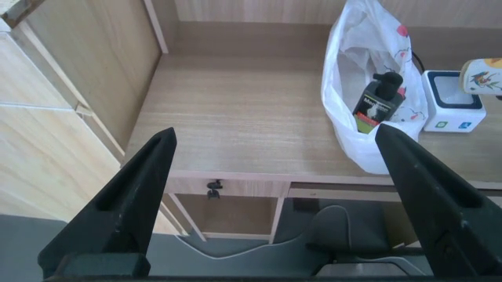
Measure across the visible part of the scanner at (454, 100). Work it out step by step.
True size ≈ 12.1 cm
Endpoints: (454, 70), (454, 131)
Apparent size = 131 - 70 = 61 px
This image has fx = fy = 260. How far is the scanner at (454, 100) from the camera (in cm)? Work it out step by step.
Distance = focal length × true size / apparent size = 260 × 12.1 / 61 = 51.6 cm
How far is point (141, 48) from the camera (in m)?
0.56
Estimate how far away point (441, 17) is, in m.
0.67
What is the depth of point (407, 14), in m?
0.67
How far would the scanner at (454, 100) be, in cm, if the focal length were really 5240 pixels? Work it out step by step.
Distance = focal length × true size / apparent size = 5240 × 12.1 / 61 = 1039.4 cm
